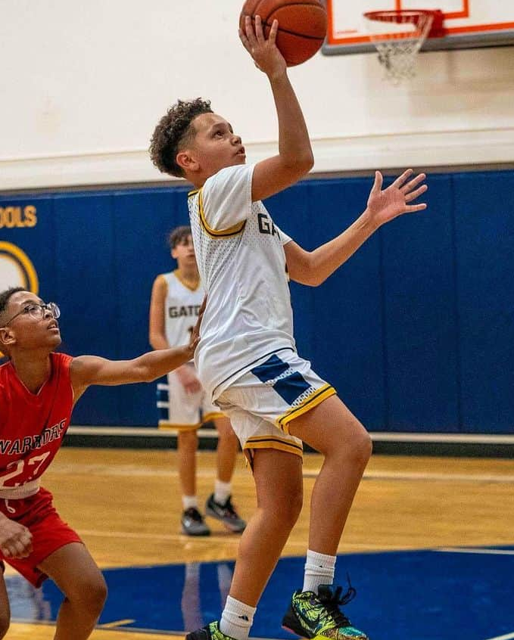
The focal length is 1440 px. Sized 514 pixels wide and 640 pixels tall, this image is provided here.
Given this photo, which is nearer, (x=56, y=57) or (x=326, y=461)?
(x=326, y=461)

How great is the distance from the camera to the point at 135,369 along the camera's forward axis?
14.2 feet

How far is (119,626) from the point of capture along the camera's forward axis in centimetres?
603

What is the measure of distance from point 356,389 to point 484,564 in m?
4.40

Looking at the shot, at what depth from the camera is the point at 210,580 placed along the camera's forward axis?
22.2 ft

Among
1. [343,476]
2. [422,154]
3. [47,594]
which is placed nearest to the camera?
[343,476]

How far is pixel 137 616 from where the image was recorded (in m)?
6.17

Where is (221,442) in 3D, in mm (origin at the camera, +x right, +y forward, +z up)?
(-198, 8063, -687)

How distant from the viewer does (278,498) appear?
3.88 meters

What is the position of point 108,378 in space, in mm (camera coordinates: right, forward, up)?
(-444, 4335, -176)

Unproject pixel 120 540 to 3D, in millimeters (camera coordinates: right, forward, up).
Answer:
(-751, 7975, -1216)

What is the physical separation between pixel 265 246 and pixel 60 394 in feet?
2.91

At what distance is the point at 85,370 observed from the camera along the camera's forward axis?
446 cm

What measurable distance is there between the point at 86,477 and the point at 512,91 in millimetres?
4281

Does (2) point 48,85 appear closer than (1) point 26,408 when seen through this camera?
No

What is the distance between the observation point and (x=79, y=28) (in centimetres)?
1249

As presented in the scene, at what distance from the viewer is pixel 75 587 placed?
4336 millimetres

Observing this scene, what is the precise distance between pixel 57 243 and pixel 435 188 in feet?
11.3

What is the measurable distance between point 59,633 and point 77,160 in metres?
8.41

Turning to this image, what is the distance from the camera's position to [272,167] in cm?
379

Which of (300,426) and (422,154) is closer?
(300,426)

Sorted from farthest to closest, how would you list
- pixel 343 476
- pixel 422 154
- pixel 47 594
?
1. pixel 422 154
2. pixel 47 594
3. pixel 343 476

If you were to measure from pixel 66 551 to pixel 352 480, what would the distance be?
1.03 meters
